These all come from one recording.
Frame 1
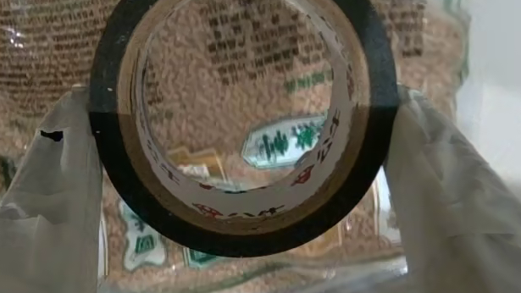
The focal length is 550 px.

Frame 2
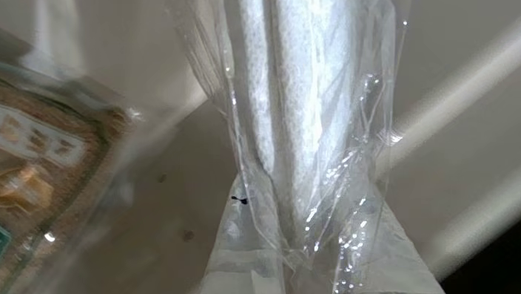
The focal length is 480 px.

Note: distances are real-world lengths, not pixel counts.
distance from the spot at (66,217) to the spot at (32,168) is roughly 4.5 cm
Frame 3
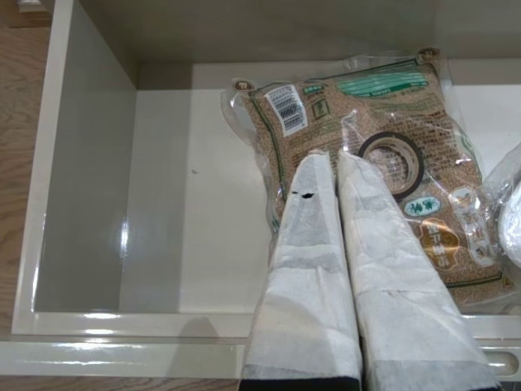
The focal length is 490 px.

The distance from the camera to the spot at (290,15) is 44.3 cm.
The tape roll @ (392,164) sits 44.6 cm from the camera.
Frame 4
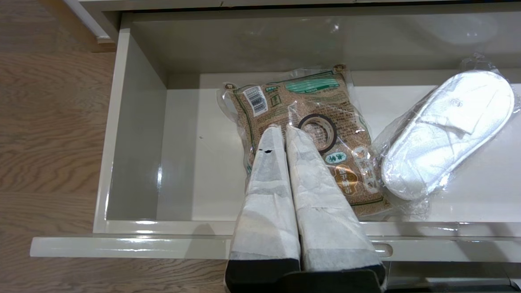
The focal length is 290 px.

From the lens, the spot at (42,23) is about 108.3 cm away.
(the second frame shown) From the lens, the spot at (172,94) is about 36.8 cm away.
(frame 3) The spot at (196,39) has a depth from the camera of 49.4 cm.
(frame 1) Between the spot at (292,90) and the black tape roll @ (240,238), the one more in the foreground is the black tape roll @ (240,238).
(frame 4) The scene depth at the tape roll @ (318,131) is 45.5 cm.
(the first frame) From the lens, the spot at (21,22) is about 18.5 cm away.
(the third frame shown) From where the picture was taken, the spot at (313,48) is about 50.4 cm away.
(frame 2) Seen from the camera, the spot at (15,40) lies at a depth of 30.9 cm.
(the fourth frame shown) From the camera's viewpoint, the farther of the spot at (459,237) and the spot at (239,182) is the spot at (239,182).
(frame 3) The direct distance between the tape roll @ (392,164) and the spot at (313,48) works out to 15.2 cm.
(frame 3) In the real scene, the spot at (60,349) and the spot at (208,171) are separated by 26.9 cm, point to point.
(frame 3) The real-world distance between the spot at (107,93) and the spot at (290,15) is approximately 18.6 cm.
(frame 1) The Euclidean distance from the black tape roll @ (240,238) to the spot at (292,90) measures 6.4 cm.
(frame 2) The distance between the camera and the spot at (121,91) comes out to 35.1 cm.
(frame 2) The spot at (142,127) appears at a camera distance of 36.2 cm.
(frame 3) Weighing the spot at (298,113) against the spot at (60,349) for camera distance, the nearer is the spot at (60,349).
